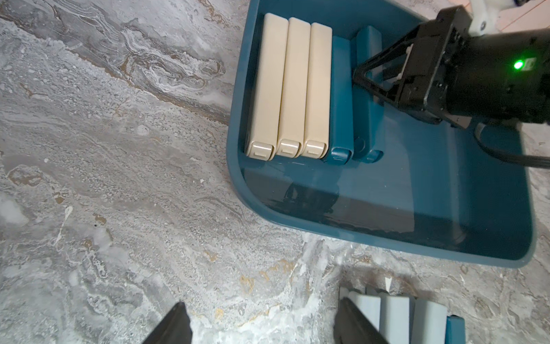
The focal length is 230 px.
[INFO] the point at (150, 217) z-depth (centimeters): 20
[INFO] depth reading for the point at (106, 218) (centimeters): 18
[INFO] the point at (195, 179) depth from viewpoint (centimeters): 22
